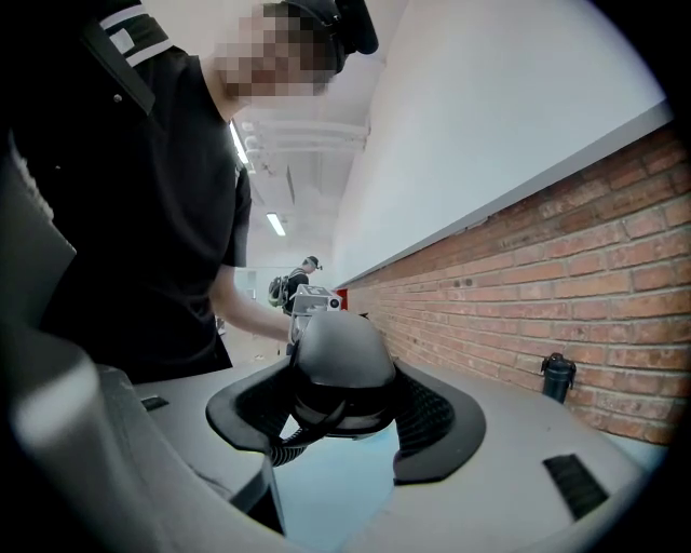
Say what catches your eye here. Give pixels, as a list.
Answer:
- cord [283, 445]

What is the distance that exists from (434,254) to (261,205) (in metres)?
3.160

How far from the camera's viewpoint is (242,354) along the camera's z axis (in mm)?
2669

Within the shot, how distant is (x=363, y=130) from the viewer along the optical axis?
1.317 metres

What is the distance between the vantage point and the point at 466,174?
0.430 meters

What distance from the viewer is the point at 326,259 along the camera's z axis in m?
4.793

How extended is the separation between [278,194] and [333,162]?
3.741 ft

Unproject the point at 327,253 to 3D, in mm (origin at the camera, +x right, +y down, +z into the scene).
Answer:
(-524, -756, 4799)

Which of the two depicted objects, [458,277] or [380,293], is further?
[380,293]

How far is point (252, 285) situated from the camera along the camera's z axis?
419.8 cm

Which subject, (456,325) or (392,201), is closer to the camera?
(456,325)

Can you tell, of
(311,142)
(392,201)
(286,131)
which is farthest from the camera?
(311,142)

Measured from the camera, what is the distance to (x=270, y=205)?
286.7 centimetres

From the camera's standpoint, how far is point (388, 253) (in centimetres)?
111.4

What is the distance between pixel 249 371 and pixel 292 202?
3.315 metres

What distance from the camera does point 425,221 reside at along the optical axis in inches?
27.38

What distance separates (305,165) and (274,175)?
0.472 metres

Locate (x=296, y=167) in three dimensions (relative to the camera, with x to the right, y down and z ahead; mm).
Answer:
(-730, -1655, 2116)
